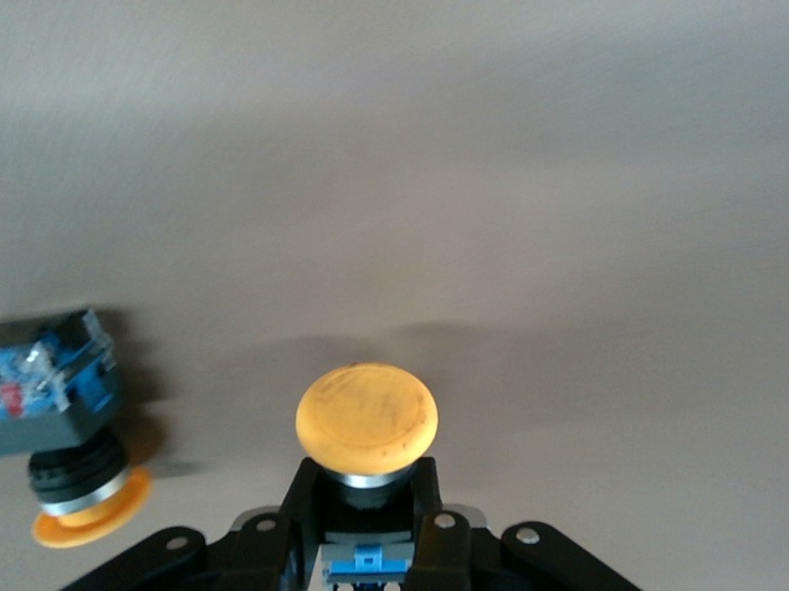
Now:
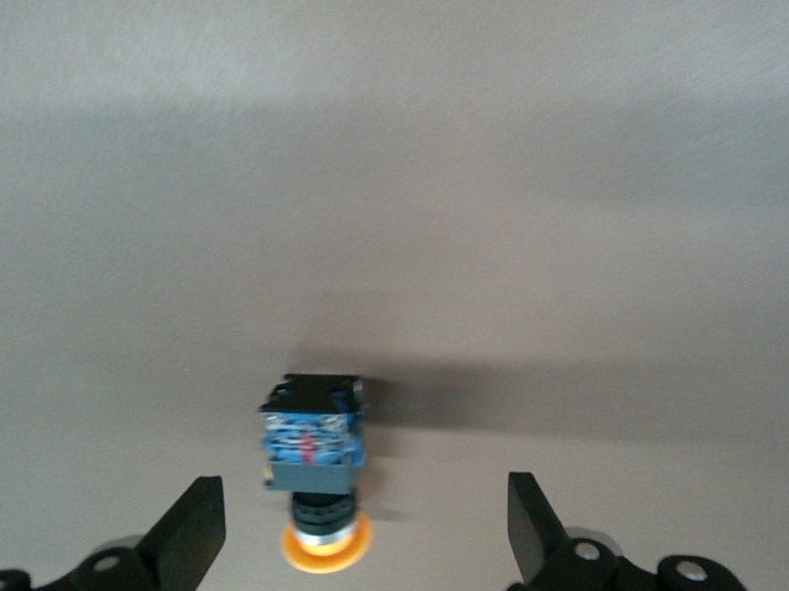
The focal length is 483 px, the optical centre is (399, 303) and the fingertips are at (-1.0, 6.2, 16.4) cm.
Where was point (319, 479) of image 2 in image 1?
[40, 433]
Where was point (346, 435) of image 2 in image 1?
[52, 373]
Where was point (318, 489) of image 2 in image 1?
[43, 446]
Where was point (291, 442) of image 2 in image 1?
out of view
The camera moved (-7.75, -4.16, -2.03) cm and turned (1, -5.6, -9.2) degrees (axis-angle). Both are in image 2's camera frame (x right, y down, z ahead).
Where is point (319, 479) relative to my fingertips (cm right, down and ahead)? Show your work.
Same point in image 1: (40, 433)
Lens distortion: small
Corrected for the turn = (40, 433) rotated by (-1, 5.6, 9.2) degrees = (92, 381)
Parallax in x = 92 - 319 = -227 px
Pixels from centre = 92 - 399 = -307 px
Depth = (focal length * move right - pixels from centre * move ahead) / parallax = (483 * (-7.75) - (-307) * (-2.03)) / (-227) = (-3743.25 - 623.21) / (-227) = -4366.46 / (-227) = 19.2 cm
Right of the camera = (x - centre x) * depth / focal length = (319 - 399) * 19.2 / 483 = -3.2 cm
Down from the camera = (y - centre y) * depth / focal length = (479 - 303) * 19.2 / 483 = 7.0 cm
Offset = (right, down, depth) - fingertips = (-3.2, 7.0, 19.2) - (-1.0, 6.2, 16.4) = (-2.2, 0.8, 2.8) cm
Would the fingertips close on that exact spot? no
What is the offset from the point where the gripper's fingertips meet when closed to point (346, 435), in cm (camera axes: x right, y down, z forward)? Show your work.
Same point in image 1: (52, 373)
Lens distortion: small
Corrected for the turn = (52, 373) rotated by (-1, 5.6, 9.2) degrees = (112, 328)
Parallax in x = 112 - 346 = -234 px
Pixels from centre = 112 - 399 = -287 px
Depth = (focal length * move right - pixels from centre * move ahead) / parallax = (483 * (-7.75) - (-287) * (-2.03)) / (-234) = (-3743.25 - 582.61) / (-234) = -4325.86 / (-234) = 18.5 cm
Right of the camera = (x - centre x) * depth / focal length = (346 - 399) * 18.5 / 483 = -2.0 cm
Down from the camera = (y - centre y) * depth / focal length = (435 - 303) * 18.5 / 483 = 5.1 cm
Offset = (right, down, depth) - fingertips = (-2.0, 5.1, 18.5) - (-1.0, 6.2, 16.4) = (-1.0, -1.1, 2.1) cm
Would the fingertips close on that exact spot? no
